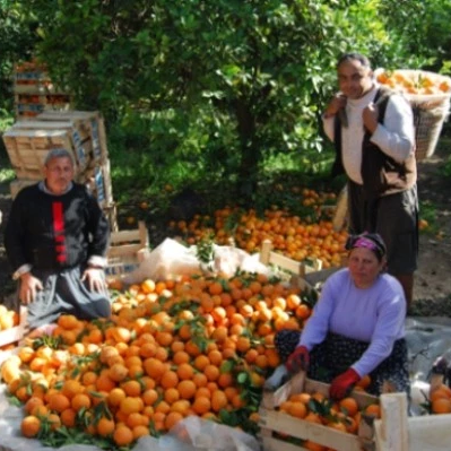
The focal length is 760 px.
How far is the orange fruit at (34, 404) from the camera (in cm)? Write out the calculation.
Opposite edges: (24, 411), (41, 398)
Real span ≈ 10.7 cm
Span in pixels = sqrt((41 - 24)^2 + (411 - 398)^2) = 21 px
Depth = focal length * real span / span in pixels = 760 * 10.7 / 21 = 387.2 cm
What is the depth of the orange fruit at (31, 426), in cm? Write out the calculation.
Opposite edges: (30, 415), (30, 437)
Real span ≈ 10.7 cm
Span in pixels = 437 - 415 = 22 px
Depth = focal length * real span / span in pixels = 760 * 10.7 / 22 = 369.6 cm
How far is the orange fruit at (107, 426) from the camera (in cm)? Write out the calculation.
Opposite edges: (104, 417), (104, 437)
Real span ≈ 9.4 cm
Span in pixels = 437 - 417 = 20 px
Depth = focal length * real span / span in pixels = 760 * 9.4 / 20 = 357.2 cm
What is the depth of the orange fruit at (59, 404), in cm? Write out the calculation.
Opposite edges: (48, 403), (70, 403)
Real span ≈ 10.6 cm
Span in pixels = 70 - 48 = 22 px
Depth = focal length * real span / span in pixels = 760 * 10.6 / 22 = 366.2 cm
